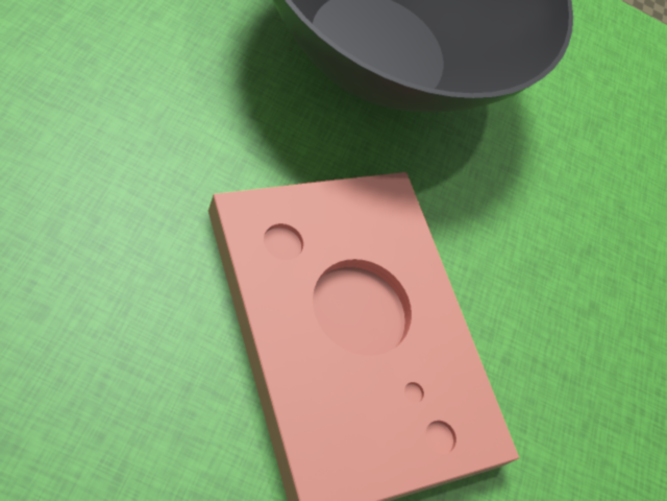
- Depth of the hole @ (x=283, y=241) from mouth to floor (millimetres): 4
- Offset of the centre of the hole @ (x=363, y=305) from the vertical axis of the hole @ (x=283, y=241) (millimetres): 51
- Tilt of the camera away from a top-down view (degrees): 33
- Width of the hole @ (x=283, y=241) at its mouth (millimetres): 21
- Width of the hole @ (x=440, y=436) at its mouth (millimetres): 16
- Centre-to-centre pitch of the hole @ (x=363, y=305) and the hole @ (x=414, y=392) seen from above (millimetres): 49
